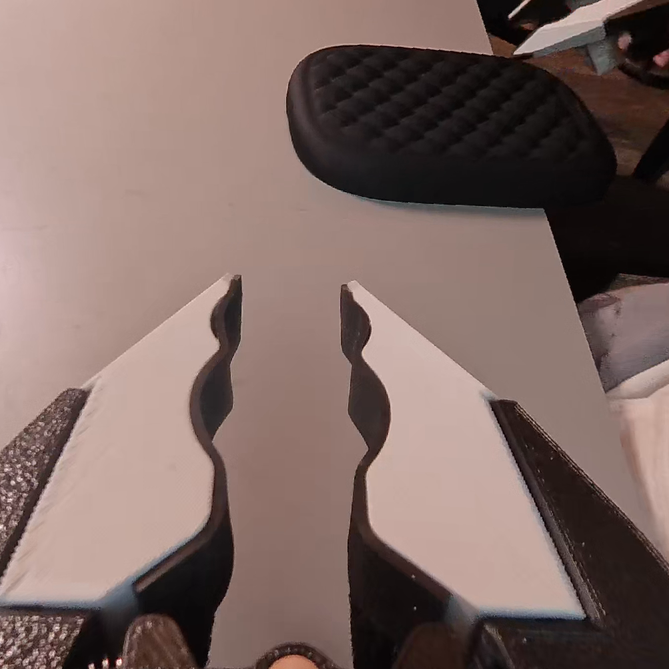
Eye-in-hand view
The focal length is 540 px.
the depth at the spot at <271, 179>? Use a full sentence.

In camera coordinates, the spot at <271, 179> has a depth of 27.4 cm.

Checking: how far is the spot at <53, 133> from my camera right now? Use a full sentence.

The depth of the spot at <53, 133> is 26.5 cm.

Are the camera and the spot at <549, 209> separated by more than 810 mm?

No

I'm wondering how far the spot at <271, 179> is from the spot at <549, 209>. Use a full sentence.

The straight-line distance between the spot at <549, 209> and the spot at <271, 179> is 16.9 cm.

